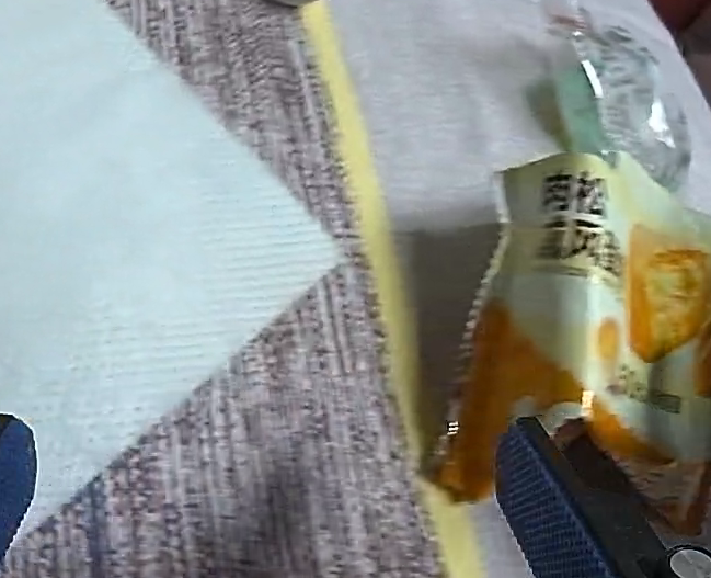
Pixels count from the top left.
<question>how far away is the spot at column 291, row 158 from the camera in this shot</question>
<answer>18.8 cm.</answer>
<question>So how far away from us is the spot at column 563, row 120 in this picture?</question>
<answer>25.4 cm.</answer>
<question>Which has the lower depth value, the spot at column 301, row 548 or the spot at column 316, row 296?</question>
<answer>The spot at column 301, row 548.</answer>
<question>More than 8 cm between the camera and the spot at column 559, row 161?</question>
<answer>Yes.</answer>
<question>How far is the spot at column 265, row 332 from where the picture was taken?</question>
<answer>16.3 cm.</answer>
<question>The spot at column 467, row 203 is how far from the camera?</question>
<answer>21.2 cm.</answer>
<question>How far would I have to move to get from the spot at column 559, row 161 to the spot at column 467, row 203 in a straight line?</question>
<answer>5.3 cm.</answer>
